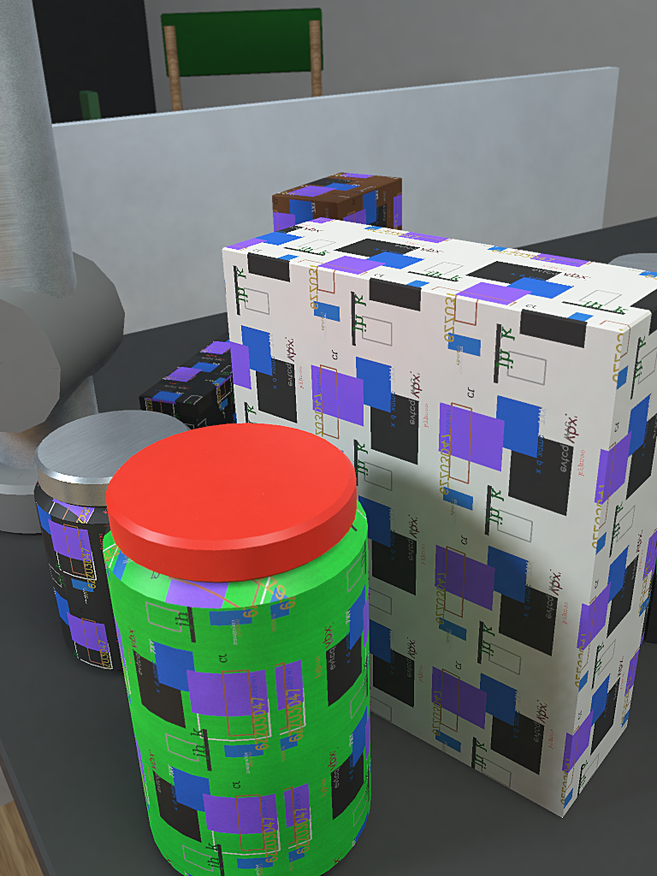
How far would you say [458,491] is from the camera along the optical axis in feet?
1.062

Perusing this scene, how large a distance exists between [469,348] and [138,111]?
433.0 cm

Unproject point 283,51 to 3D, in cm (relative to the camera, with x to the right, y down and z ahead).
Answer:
(-12.0, -103.0, 239.4)

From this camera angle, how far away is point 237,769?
0.292 m

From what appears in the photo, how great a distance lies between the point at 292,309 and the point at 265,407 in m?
0.050

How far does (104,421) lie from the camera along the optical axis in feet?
1.431

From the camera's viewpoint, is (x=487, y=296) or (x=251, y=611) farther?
(x=487, y=296)

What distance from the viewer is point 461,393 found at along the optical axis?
30.7 cm

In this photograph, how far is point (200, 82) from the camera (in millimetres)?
4082

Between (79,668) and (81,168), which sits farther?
(81,168)

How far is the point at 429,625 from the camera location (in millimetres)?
360

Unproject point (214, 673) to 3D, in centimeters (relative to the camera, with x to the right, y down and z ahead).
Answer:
(-3.5, 7.2, 27.4)

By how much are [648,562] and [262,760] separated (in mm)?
166

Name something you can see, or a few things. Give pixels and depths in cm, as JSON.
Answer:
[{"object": "jar", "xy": [245, 646], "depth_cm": 27.0}]

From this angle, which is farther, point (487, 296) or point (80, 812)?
point (80, 812)

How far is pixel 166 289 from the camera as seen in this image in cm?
98.8

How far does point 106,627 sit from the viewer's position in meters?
0.417

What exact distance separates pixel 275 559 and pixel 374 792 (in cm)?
15.4
